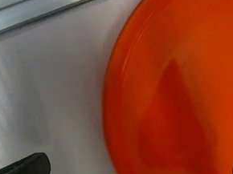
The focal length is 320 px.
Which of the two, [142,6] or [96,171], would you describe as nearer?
[142,6]

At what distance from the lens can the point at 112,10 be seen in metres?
0.156

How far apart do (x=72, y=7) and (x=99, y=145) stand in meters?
0.069

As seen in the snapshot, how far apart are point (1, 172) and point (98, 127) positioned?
5.7cm

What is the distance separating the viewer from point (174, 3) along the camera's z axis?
0.146m

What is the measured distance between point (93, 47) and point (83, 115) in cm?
3.4

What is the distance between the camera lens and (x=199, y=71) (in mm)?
159

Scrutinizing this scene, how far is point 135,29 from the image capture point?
5.66 inches

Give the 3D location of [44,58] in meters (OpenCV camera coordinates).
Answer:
(-0.033, -0.013, 0.156)

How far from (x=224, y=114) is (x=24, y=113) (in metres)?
0.103

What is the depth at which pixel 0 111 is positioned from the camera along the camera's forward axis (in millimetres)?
157

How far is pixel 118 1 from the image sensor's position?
156mm

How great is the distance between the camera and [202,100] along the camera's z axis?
0.161 metres

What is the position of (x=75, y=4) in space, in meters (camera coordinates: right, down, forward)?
(-0.019, -0.039, 0.160)

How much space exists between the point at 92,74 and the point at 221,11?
70mm

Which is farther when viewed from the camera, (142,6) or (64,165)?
(64,165)

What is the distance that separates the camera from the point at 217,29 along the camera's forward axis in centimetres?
15.7

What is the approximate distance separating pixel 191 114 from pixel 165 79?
2.4 centimetres

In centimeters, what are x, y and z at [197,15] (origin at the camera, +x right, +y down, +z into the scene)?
(3.9, -3.4, 15.3)

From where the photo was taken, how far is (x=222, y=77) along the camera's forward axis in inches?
6.33
